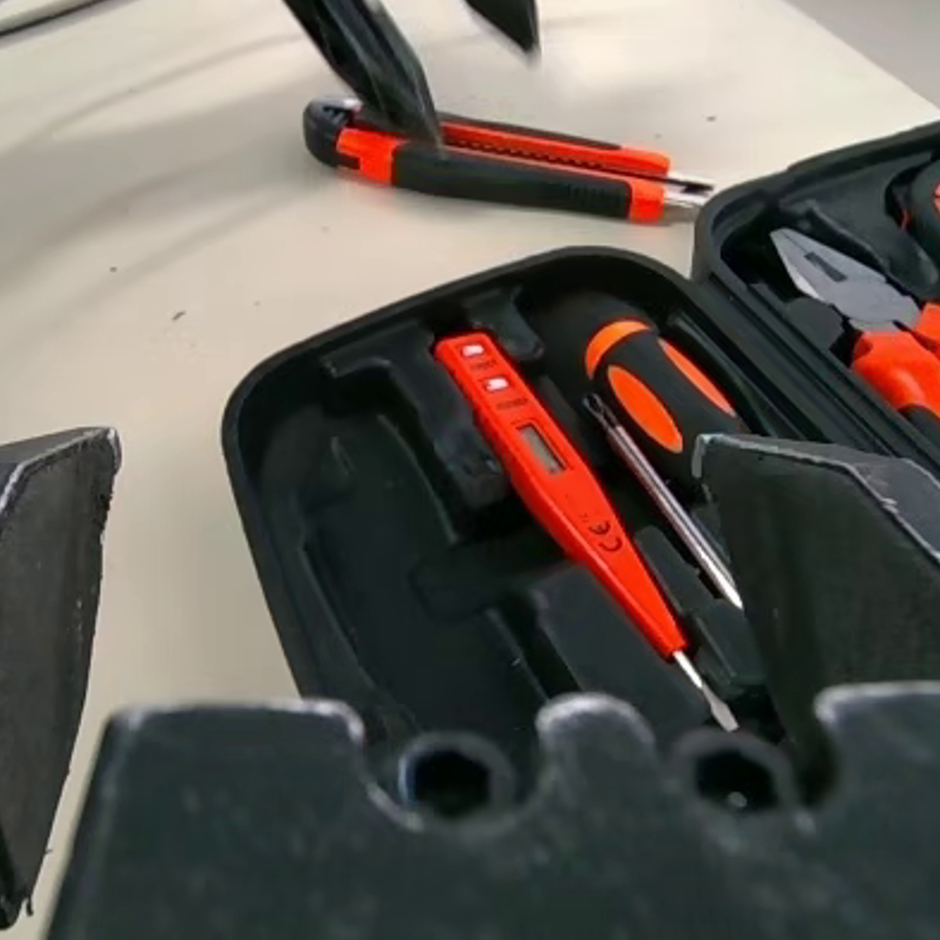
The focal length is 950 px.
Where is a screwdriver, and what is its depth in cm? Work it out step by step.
Position in the image: (552, 478)
Edges: (564, 550), (616, 516)
Span in the image = √((616 - 564)² + (550 - 516)²) = 62 px
Real span ≈ 1.5 cm
Depth = focal length × real span / span in the image = 950 × 1.5 / 62 = 23.0 cm
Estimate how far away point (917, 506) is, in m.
0.07
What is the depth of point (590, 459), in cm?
24.7
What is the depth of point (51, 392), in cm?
29.4
